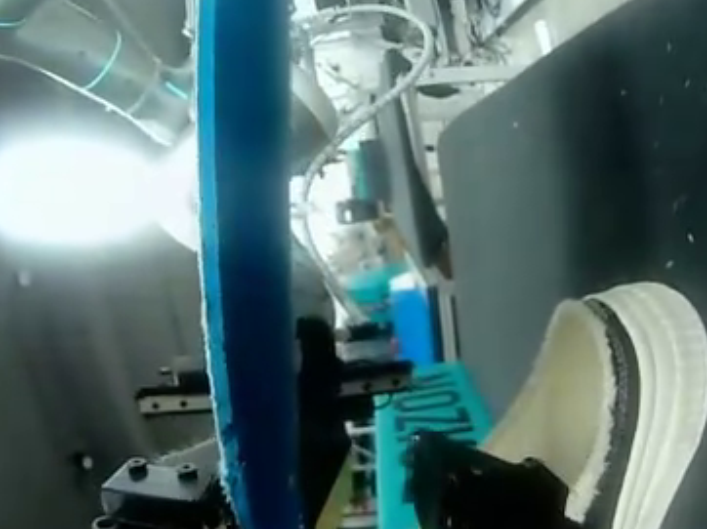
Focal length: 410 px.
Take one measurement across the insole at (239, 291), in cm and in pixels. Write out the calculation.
Actual size ~ 1.4 cm
Endpoints: (203, 294), (290, 289)
Apparent size = sqrt((290 - 203)**2 + (294 - 289)**2) = 87 px
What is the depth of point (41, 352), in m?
2.38
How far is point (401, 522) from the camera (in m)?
0.37
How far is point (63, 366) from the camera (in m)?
2.57
